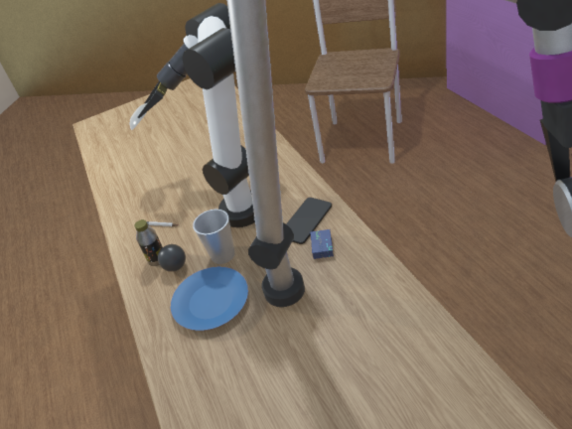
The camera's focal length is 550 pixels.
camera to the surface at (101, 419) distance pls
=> Roughly 2.12 m
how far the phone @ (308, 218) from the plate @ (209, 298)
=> Roughly 0.32 m
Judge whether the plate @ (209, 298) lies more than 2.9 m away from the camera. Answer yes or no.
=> No
